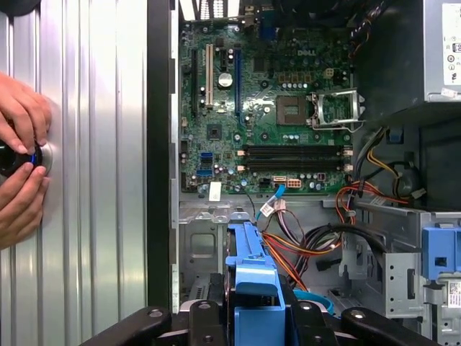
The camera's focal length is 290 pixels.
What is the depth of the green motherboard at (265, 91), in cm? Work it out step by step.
True span ≈ 23.0 cm
Endpoints: (265, 191), (266, 28)
Span in pixels = √((266 − 265)² + (191 − 28)²) = 163 px
Distance from the camera = focal length × true span ÷ span in pixels = 290 × 23.0 ÷ 163 = 40.9 cm
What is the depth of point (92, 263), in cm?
42.1
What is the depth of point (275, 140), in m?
0.408
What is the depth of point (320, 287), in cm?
42.2
